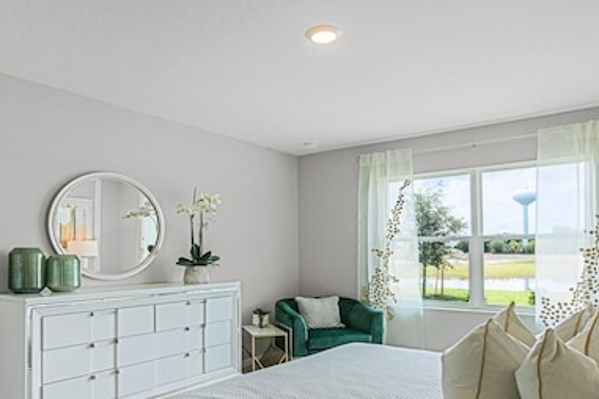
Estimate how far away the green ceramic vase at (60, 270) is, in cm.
315.4
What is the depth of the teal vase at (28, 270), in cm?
304.7
